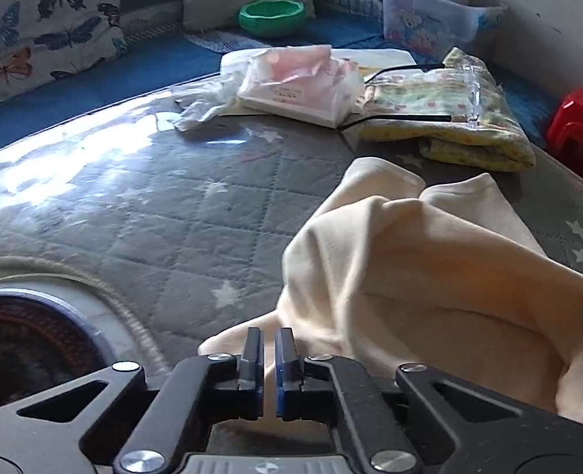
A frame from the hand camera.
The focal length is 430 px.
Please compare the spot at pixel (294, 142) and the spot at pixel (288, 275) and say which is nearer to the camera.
The spot at pixel (288, 275).

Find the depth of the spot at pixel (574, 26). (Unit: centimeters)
113 cm.

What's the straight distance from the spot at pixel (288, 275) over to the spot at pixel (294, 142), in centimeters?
21 cm.

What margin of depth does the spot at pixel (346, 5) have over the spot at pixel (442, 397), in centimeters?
159 cm.

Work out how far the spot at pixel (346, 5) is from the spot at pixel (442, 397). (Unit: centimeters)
192 cm.

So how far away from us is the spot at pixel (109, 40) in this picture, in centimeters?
143 cm.

